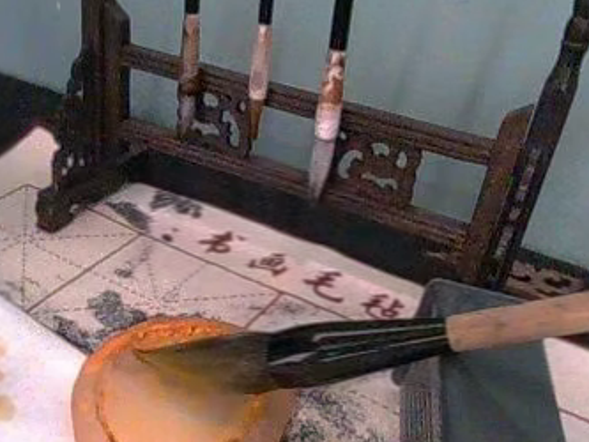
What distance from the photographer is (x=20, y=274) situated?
381mm

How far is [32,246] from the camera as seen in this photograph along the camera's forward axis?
40.6 cm

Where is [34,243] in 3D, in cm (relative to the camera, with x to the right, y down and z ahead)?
(-15.7, 1.3, 41.0)

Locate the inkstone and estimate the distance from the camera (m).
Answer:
[172,418], 0.289 m

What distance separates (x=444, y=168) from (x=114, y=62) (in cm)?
22.8

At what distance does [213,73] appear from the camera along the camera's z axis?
37.8 centimetres

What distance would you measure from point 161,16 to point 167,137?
0.565 ft

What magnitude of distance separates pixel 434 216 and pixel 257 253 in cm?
11.3

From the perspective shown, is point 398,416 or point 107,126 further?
point 107,126

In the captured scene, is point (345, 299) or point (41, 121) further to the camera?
point (41, 121)

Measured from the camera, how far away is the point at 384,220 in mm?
371

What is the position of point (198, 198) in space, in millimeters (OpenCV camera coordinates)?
(-65, -15, 472)

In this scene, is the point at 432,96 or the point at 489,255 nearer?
the point at 489,255

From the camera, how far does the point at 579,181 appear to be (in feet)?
1.449

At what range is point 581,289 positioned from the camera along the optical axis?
1.408ft

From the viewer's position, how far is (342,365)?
0.872 feet

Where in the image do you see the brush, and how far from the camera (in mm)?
(457, 335), 252 mm

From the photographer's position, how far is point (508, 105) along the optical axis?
44.3 cm

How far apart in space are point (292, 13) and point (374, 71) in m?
0.070
